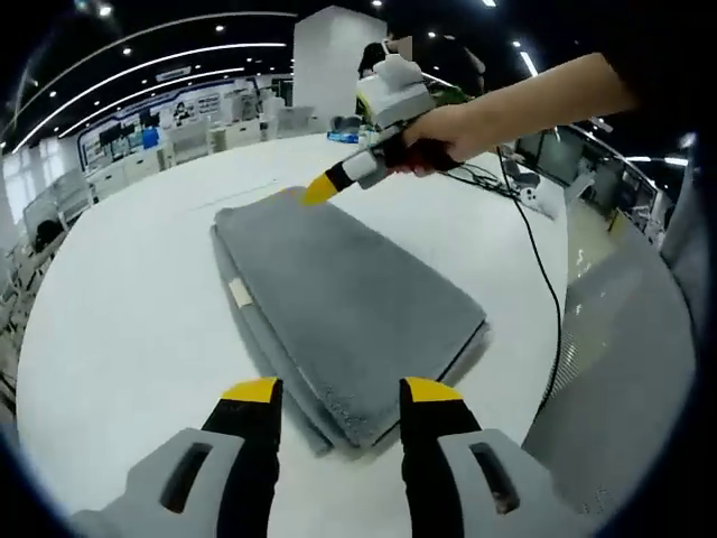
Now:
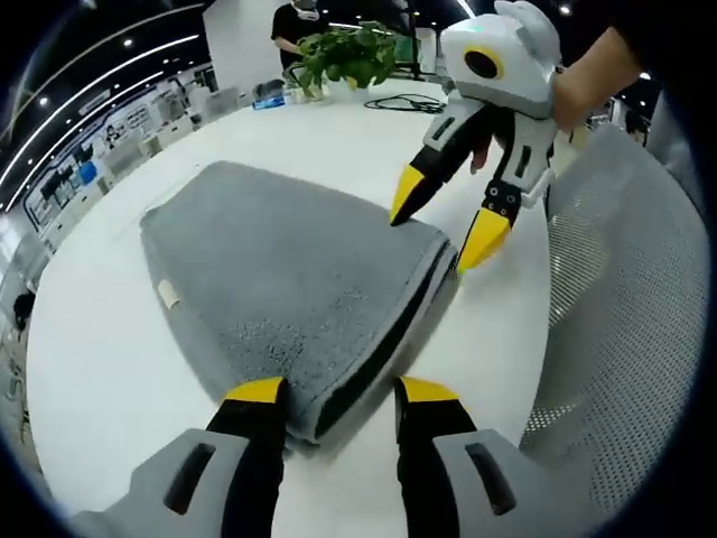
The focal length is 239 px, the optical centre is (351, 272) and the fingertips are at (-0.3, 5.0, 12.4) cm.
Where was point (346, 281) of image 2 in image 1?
[401, 332]
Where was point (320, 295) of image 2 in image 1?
[384, 334]
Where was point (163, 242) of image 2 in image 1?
[237, 243]
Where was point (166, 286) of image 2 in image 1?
[239, 285]
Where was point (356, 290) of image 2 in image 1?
[409, 341]
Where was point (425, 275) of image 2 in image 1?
[464, 344]
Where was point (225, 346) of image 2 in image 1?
[288, 358]
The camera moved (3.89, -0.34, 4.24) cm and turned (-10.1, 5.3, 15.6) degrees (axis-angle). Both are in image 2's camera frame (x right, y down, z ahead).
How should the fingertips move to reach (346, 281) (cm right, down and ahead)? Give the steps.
Same point in image 1: (401, 332)
Lens distortion: too large to triangulate
Depth by eye ≈ 15.6 cm
Right of the camera = (x − centre x) × depth / focal length = (346 − 351) × 15.6 / 239 = -0.3 cm
Down from the camera = (y − centre y) × depth / focal length = (281 − 272) × 15.6 / 239 = 0.6 cm
Offset = (right, down, depth) − fingertips = (-0.3, 0.6, 15.6) − (-0.3, 5.0, 12.4) = (0.0, -4.4, 3.2) cm
Between the fingers? no
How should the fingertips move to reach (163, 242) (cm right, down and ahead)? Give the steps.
Same point in image 1: (237, 243)
Lens distortion: too large to triangulate
Depth by eye ≈ 21.2 cm
Right of the camera ≈ -21.9 cm
Down from the camera ≈ -3.5 cm
Offset = (right, down, depth) − fingertips = (-21.9, -3.5, 21.2) − (-0.3, 5.0, 12.4) = (-21.6, -8.5, 8.8) cm
Between the fingers? no
